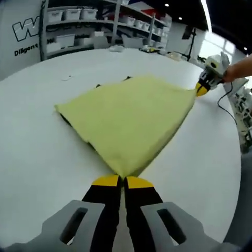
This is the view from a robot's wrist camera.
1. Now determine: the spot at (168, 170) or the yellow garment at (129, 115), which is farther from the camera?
The yellow garment at (129, 115)
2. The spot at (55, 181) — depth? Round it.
11 cm
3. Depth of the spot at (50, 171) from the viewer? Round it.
12 cm
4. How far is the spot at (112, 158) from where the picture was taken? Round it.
14 cm
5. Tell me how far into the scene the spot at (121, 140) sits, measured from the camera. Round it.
16 cm
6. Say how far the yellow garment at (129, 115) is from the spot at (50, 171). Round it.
16 cm
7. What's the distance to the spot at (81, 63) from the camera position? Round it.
46 cm
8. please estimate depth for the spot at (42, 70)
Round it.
39 cm
